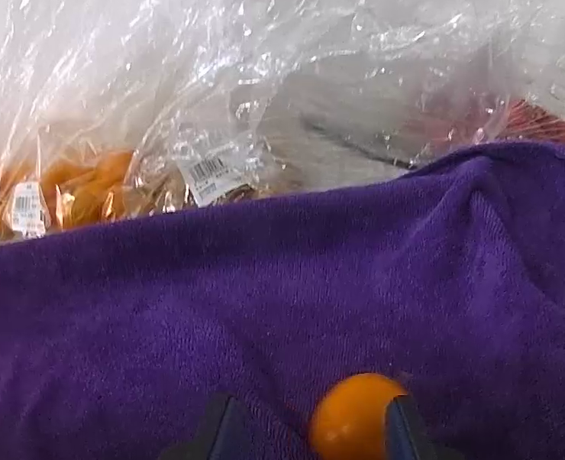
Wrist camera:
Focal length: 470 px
<question>distance from camera to point (x=524, y=131)? (Unit: cm)</question>
<answer>24</answer>
<question>Give me the range from the camera to point (x=18, y=8). (Unit: cm)</question>
<answer>27</answer>
<question>Find out if point (x=292, y=368) is farther than 30cm from the camera
Yes or no?</question>
<answer>no</answer>
